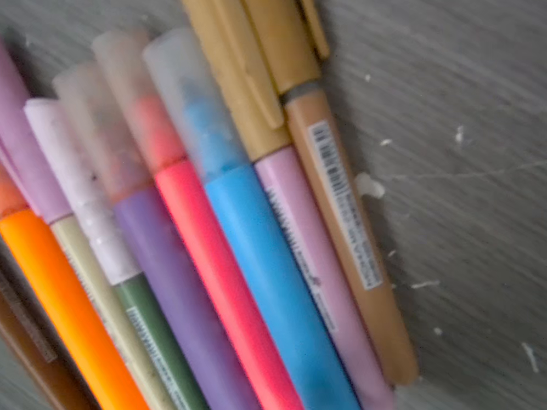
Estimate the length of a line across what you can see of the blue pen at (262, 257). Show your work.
Real span ≈ 1.5 cm
Opposite edges: (240, 267), (287, 246)
Span in the image = √((287 - 240)² + (267 - 246)²) = 51 px
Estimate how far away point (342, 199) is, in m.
0.098
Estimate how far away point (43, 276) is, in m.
0.124
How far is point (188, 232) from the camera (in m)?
0.106
